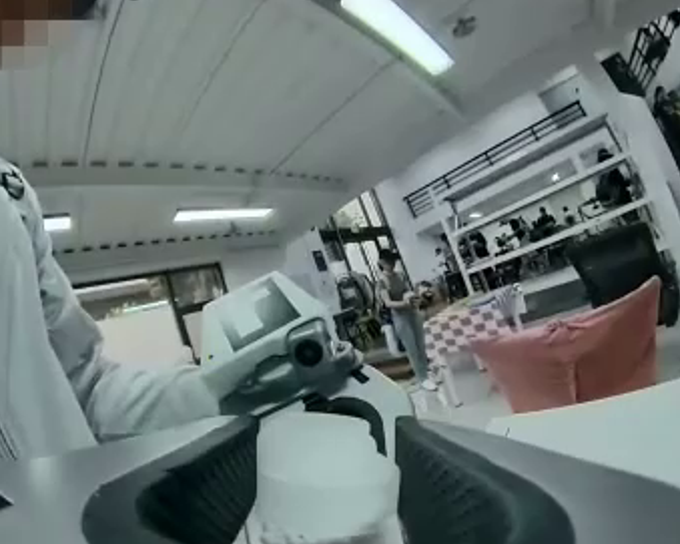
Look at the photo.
When you look at this picture and think about how far things are from the camera, which would you say is nearer, the surface at (67, 197) or the pink chair at (592, 344)?
(1) the pink chair at (592, 344)
(2) the surface at (67, 197)
Answer:
1
The surface at (219, 109) vs the surface at (189, 177), which is nearer the lens?
(1) the surface at (189, 177)
(2) the surface at (219, 109)
Answer:
2
Which of these two is further from the camera: the surface at (390, 141), the surface at (408, 7)?
(1) the surface at (408, 7)
(2) the surface at (390, 141)
Answer:
2
